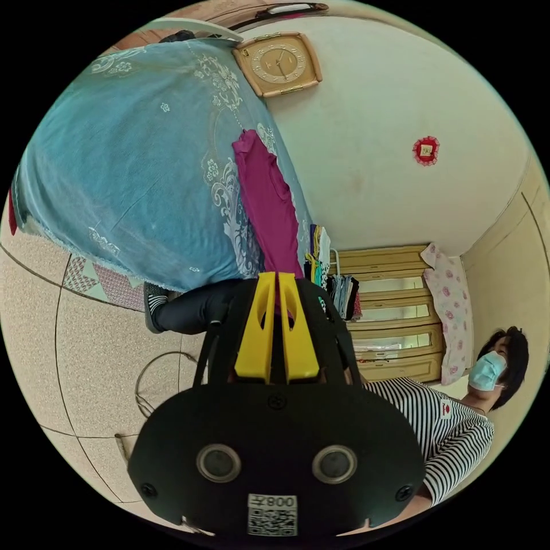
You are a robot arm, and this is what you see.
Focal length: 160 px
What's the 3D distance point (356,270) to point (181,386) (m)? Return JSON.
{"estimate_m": 2.52}
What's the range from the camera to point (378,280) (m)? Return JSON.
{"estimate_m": 2.15}
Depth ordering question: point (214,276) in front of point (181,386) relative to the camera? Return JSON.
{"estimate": true}
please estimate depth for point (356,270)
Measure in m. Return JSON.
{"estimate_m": 2.29}
